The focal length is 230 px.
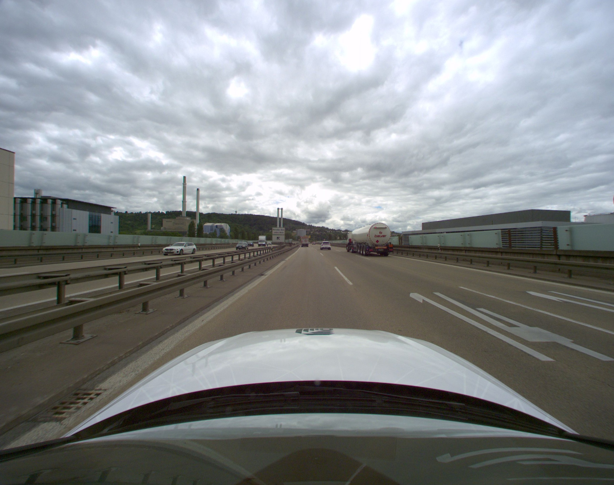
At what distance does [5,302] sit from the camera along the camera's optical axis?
496 cm

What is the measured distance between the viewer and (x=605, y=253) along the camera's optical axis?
27.4 feet

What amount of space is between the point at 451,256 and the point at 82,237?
28.6m

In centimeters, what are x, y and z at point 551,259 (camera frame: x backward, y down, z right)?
(-907, 72, 950)

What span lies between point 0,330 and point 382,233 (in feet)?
72.4

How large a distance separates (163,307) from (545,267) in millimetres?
15126

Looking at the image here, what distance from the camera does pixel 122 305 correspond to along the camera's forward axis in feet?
12.1

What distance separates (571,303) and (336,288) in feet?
18.9

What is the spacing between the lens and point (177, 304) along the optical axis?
17.5ft

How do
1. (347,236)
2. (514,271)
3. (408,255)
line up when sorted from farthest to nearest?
(347,236), (408,255), (514,271)

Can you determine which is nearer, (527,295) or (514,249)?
(527,295)

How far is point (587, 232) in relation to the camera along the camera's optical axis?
9006 millimetres

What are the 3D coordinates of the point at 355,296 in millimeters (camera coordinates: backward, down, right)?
(-6439, 1521, 1252)

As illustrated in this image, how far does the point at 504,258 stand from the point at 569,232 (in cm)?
248

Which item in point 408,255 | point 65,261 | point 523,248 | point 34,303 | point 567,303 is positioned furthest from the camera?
point 408,255

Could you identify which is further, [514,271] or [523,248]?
[523,248]

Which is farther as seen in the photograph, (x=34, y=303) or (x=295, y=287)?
(x=295, y=287)

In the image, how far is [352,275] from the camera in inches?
413

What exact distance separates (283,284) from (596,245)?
39.2ft

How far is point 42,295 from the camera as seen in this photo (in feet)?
18.7

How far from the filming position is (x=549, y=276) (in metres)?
9.10

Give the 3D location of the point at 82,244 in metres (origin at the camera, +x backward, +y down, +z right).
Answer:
(-19.09, 0.31, -19.00)

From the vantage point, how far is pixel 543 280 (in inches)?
343
